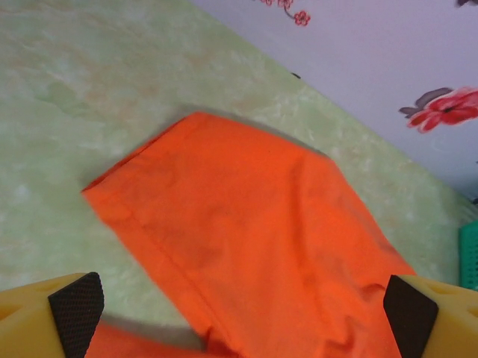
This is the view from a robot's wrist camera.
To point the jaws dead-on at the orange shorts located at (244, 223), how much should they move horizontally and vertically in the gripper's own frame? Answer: right 0.001m, down 0.134m
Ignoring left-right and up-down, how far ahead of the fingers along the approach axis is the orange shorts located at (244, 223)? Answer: 0.197m
